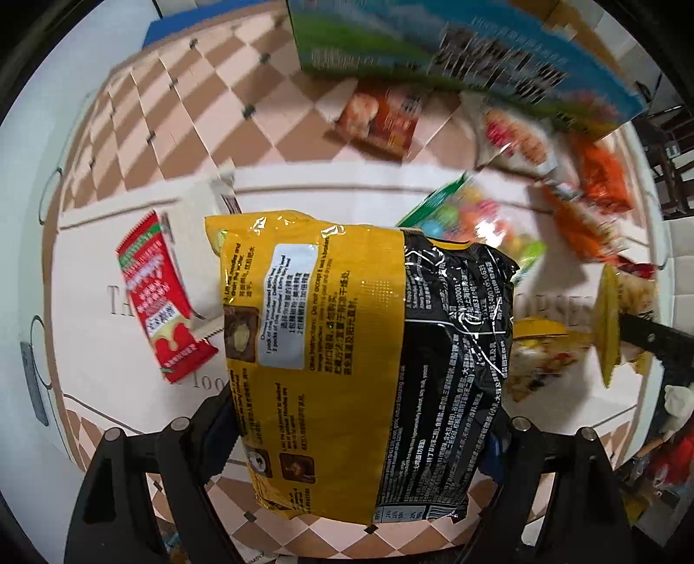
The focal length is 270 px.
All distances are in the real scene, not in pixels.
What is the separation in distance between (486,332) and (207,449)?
9.2 cm

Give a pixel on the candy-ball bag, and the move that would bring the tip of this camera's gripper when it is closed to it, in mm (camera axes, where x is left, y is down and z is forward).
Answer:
[482,221], offset (-99, -88, 45)

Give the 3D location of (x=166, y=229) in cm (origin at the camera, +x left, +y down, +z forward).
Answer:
(15.5, -5.4, 18.2)

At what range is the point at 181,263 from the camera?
0.593ft

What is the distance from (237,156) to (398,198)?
0.13 m

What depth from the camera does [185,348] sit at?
6.97 inches

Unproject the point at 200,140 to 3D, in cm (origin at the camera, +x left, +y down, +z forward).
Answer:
(13.5, -13.8, 18.4)

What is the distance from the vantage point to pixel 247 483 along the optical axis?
18.0cm

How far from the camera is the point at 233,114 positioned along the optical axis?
183 millimetres

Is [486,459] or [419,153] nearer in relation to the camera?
[486,459]

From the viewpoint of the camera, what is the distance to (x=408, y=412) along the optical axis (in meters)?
0.07

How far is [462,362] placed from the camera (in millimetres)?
70

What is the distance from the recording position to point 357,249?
0.265ft

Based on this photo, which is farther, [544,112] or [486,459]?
[544,112]

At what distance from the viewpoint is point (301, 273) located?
7.6 cm

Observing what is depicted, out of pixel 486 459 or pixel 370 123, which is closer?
pixel 486 459

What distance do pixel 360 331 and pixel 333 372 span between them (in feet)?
0.05

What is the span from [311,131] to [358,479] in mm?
224
